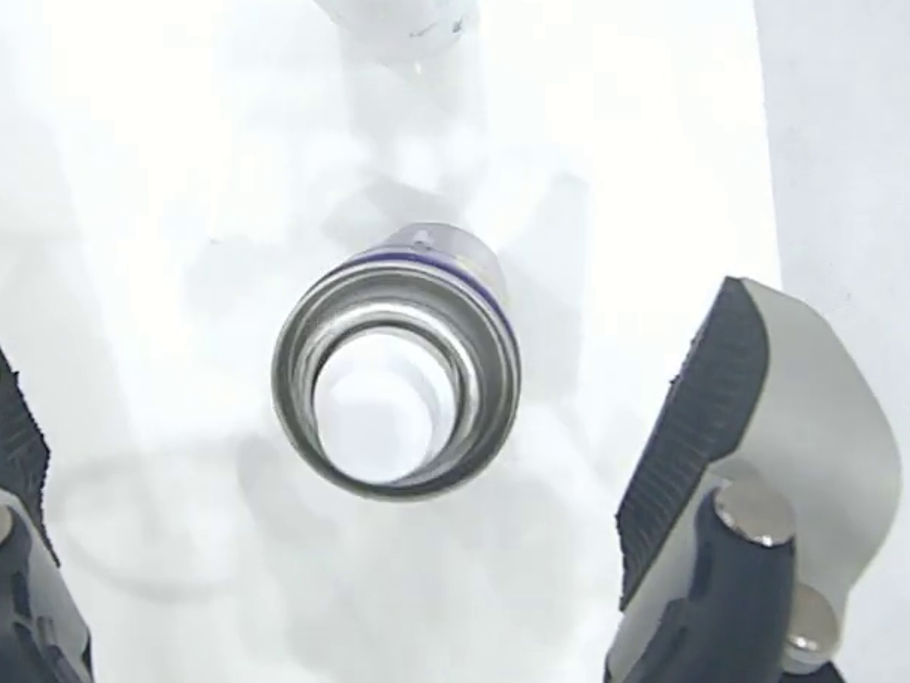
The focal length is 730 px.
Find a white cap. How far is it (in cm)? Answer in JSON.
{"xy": [384, 392], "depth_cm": 10.6}
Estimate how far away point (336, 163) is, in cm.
21.4
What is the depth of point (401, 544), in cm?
23.0
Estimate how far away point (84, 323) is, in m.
0.235
